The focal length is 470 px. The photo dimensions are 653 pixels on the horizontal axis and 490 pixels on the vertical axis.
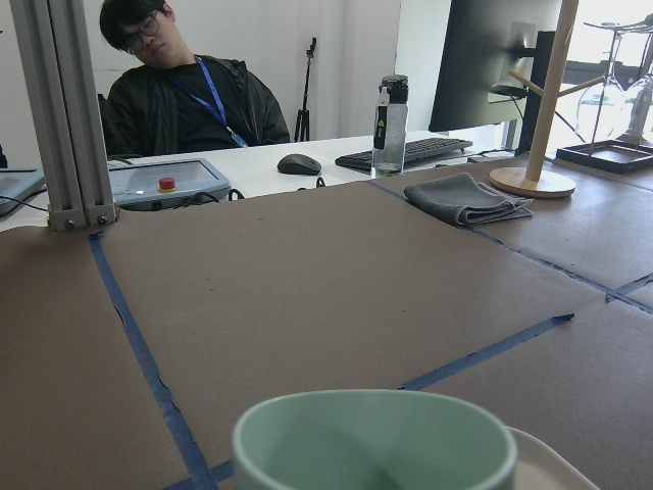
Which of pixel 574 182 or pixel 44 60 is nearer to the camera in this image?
pixel 44 60

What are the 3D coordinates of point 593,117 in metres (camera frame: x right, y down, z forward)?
(0.540, -0.263, 0.960)

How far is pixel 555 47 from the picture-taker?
656 millimetres

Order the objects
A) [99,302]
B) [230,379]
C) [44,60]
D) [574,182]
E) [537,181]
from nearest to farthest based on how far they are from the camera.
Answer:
[230,379]
[99,302]
[44,60]
[537,181]
[574,182]

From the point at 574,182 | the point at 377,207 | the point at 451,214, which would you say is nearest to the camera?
the point at 451,214

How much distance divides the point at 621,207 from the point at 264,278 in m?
0.541

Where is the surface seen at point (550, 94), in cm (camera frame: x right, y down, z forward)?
(31.9, -21.9, 67.7)

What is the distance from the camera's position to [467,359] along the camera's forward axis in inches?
13.66

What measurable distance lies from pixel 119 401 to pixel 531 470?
24.3cm

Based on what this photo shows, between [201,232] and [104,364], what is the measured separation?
238 millimetres

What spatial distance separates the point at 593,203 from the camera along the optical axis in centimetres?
68.9

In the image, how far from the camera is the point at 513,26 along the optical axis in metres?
0.981

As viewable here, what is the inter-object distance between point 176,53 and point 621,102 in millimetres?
1225

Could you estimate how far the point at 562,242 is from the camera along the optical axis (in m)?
0.551

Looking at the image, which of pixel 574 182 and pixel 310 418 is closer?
pixel 310 418

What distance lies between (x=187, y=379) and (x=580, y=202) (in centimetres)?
61.5

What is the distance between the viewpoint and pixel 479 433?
0.498 ft

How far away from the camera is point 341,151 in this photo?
1.368m

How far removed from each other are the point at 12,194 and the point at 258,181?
0.464 m

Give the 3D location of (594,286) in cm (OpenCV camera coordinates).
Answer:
(25.8, 3.7, 45.8)

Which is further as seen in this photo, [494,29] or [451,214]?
[494,29]

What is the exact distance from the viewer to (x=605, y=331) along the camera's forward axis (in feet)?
1.266

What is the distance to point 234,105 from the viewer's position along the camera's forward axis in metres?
1.524
